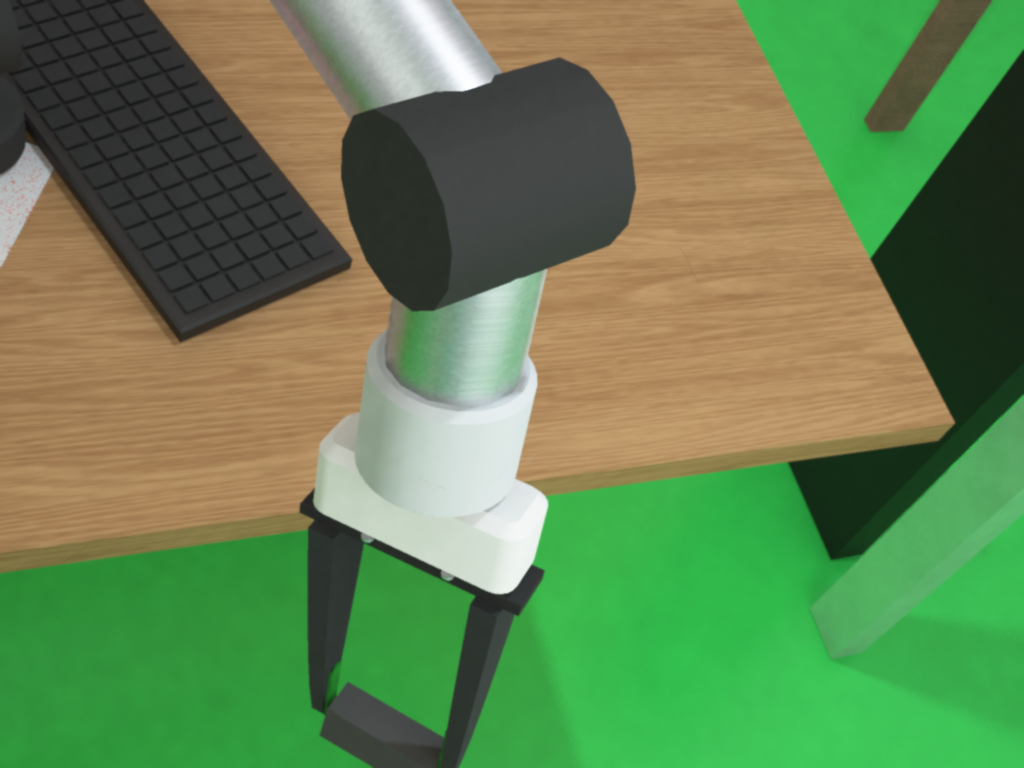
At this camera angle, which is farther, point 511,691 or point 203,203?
point 511,691

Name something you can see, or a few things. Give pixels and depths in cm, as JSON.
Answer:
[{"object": "keyboard", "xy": [164, 164], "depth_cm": 89.6}]

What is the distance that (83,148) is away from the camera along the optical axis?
0.884m

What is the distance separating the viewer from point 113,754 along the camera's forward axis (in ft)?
4.905

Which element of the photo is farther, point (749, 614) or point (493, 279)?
point (749, 614)

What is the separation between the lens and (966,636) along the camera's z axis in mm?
1869

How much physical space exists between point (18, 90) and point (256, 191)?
0.573ft

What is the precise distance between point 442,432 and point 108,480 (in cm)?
40.3

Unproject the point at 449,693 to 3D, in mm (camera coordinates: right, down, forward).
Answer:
(-77, 380, 1633)

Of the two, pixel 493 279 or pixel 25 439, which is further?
pixel 25 439

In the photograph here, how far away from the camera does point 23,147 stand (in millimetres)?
883

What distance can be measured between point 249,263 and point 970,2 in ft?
5.624

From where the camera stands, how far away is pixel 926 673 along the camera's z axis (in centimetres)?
181.8

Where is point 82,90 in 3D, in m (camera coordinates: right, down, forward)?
(-0.294, -0.201, 0.912)

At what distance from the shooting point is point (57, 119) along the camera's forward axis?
0.892 m

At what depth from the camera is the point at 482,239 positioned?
0.377m

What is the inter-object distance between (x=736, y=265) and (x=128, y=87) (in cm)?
45.5

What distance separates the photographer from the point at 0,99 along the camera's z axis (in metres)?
0.865
